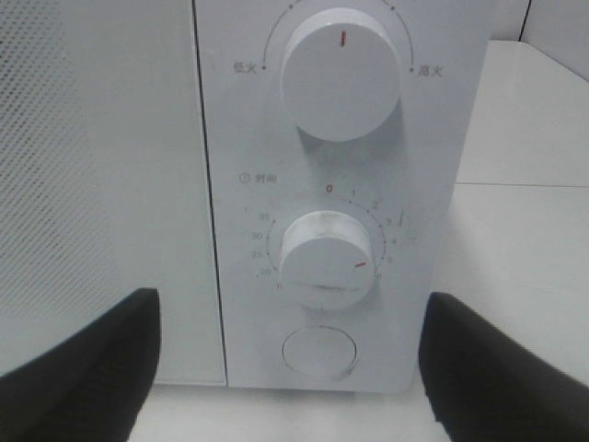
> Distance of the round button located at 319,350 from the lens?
8.6 in
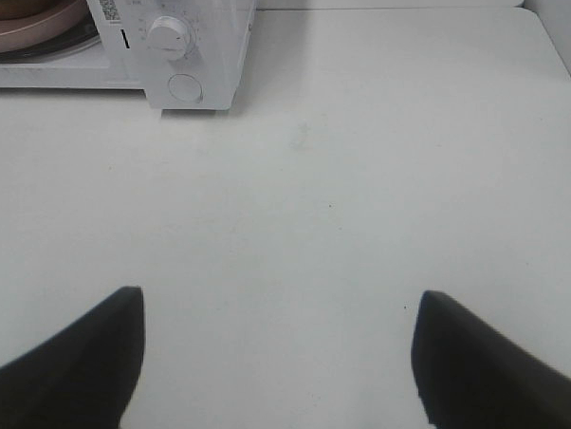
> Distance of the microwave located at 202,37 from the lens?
17.5 in
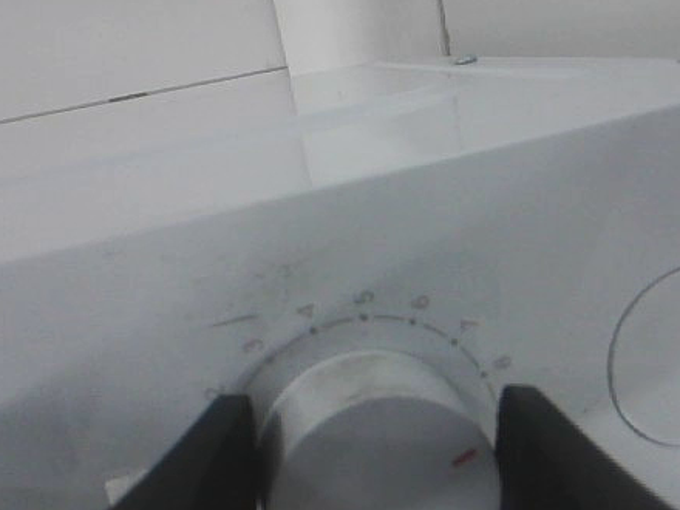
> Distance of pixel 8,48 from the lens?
27.2 in
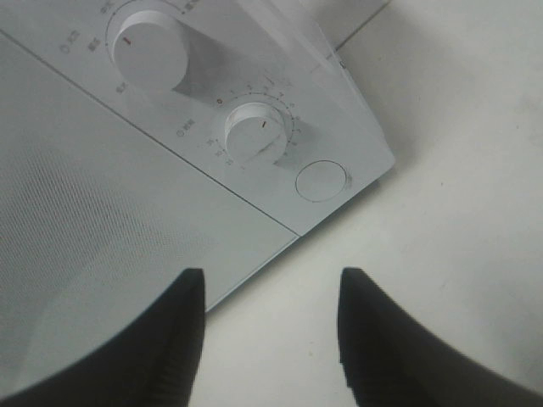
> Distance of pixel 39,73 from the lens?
9.0 in
